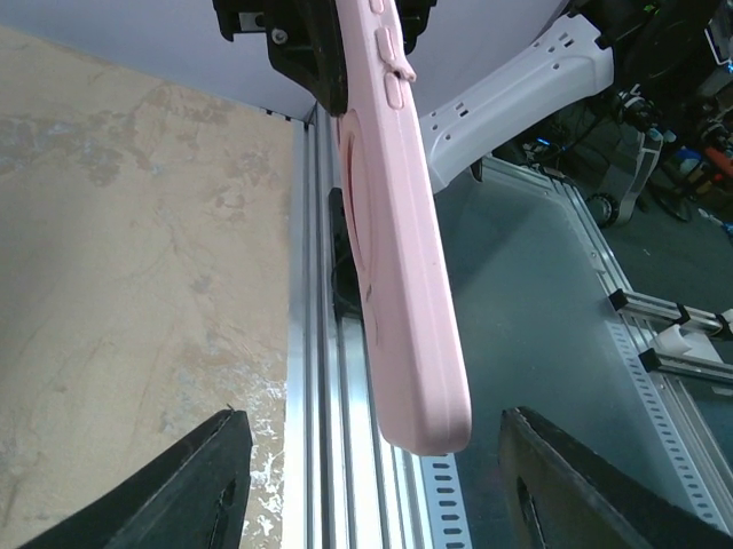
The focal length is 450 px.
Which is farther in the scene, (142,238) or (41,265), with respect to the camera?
(142,238)

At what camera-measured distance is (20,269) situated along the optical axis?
36.7cm

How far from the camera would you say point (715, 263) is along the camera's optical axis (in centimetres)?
323.6

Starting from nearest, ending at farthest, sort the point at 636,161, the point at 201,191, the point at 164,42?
1. the point at 201,191
2. the point at 164,42
3. the point at 636,161

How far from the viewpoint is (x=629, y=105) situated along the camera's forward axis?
1.364 meters

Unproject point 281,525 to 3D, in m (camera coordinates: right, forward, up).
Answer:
(-0.066, 0.338, -0.190)

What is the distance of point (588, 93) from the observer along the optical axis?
0.401 meters

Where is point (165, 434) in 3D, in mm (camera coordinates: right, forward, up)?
(-155, 340, -121)

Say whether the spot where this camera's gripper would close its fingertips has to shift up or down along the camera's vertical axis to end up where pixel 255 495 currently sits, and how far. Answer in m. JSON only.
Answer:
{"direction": "down", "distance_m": 0.135}

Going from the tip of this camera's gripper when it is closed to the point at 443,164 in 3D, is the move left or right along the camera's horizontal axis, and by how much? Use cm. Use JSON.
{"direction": "right", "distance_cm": 7.1}

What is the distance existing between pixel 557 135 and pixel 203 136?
9.852 ft

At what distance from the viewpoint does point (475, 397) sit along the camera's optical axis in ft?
1.631

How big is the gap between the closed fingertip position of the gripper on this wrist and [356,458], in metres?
0.327

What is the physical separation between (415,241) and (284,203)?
1.555 ft

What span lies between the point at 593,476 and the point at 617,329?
74.0cm

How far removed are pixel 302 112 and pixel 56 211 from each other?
1.383 feet

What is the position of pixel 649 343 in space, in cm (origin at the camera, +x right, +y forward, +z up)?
(45.7, 71.8, -11.0)

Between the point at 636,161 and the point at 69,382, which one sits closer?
the point at 69,382

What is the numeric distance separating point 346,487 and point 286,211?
1.044 feet

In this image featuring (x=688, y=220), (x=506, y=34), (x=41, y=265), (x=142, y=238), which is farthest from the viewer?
(x=688, y=220)

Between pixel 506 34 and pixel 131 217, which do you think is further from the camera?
pixel 506 34

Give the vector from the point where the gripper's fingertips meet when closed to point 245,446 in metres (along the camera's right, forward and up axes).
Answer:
(-0.028, 0.002, -0.004)

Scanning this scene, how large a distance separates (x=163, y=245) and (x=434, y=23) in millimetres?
496

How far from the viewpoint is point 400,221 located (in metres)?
0.100

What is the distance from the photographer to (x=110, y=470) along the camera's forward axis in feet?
1.018

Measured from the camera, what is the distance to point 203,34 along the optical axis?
2.006 feet

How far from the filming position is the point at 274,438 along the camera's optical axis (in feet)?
1.228
